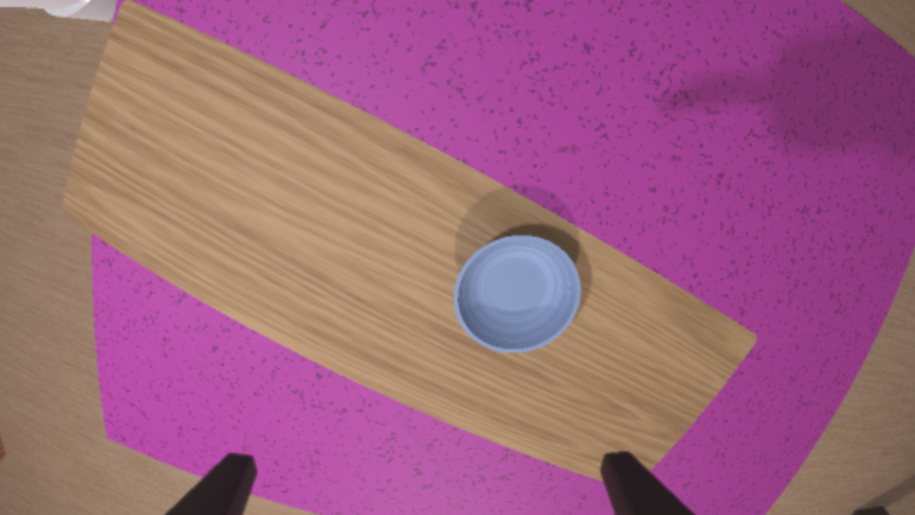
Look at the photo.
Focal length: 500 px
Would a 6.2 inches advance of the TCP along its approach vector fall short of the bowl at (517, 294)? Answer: yes
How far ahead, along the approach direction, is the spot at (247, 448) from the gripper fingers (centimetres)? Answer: about 27.0 centimetres
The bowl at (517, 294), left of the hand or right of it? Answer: right
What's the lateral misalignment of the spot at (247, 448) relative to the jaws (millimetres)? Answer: 174 millimetres to the left
